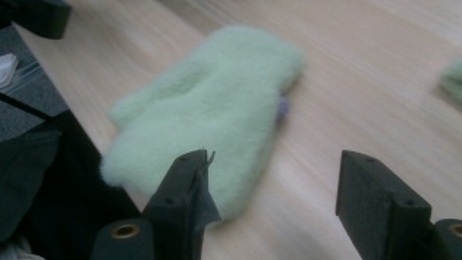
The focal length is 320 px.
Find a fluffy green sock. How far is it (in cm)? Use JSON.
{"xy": [207, 106], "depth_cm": 15.6}
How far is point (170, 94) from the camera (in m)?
0.162
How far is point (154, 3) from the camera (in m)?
0.239
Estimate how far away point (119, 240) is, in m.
0.064
